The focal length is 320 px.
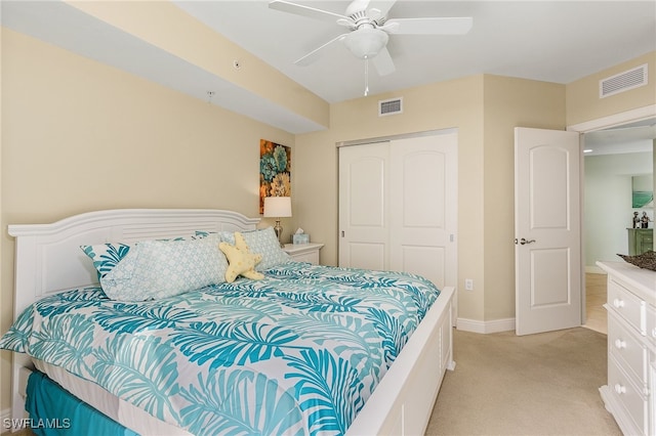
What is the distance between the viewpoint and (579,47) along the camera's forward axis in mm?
2738

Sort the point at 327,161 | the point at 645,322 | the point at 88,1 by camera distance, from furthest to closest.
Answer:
1. the point at 327,161
2. the point at 88,1
3. the point at 645,322

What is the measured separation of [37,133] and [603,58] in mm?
4449

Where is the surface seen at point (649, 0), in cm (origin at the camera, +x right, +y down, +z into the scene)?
(214, -145, 217)

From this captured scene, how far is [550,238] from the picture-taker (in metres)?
3.28

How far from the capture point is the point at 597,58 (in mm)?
2932

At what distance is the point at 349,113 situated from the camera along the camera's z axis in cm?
404

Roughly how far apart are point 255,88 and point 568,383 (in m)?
3.31

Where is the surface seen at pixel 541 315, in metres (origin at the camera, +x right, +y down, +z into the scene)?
(2.13, 0.98, 3.25)

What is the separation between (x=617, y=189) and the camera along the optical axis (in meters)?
6.26

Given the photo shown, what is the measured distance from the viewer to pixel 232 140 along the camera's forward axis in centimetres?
338

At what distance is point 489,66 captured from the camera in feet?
10.1

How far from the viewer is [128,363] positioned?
50.5 inches

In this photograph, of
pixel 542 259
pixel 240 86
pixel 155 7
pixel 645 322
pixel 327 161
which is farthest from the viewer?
pixel 327 161

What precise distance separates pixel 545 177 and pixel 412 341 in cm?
270

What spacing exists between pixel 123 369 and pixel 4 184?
1.39 metres

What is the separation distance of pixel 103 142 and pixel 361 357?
90.7 inches

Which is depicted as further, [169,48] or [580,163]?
[580,163]

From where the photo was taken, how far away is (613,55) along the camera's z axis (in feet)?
9.41

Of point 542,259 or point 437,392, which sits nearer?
point 437,392

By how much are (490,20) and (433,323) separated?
220 cm

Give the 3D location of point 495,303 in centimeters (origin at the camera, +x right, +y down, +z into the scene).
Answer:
(170, 87, 329)
